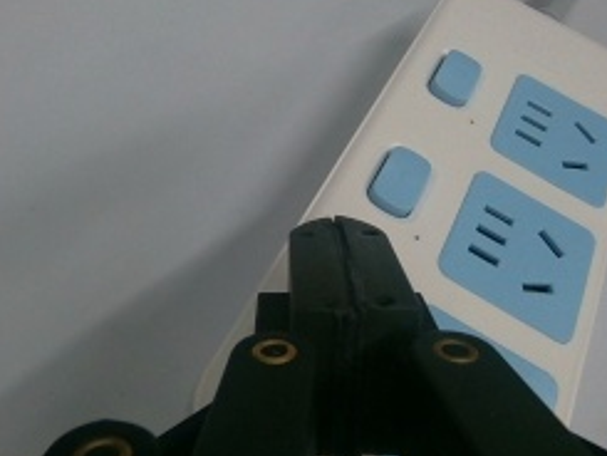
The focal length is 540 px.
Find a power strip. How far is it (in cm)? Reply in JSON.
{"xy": [481, 169], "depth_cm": 13.7}
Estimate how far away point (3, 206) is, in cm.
13.8
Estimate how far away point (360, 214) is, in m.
0.124
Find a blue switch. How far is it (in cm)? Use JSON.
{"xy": [400, 179], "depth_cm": 12.8}
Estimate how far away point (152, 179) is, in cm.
15.1
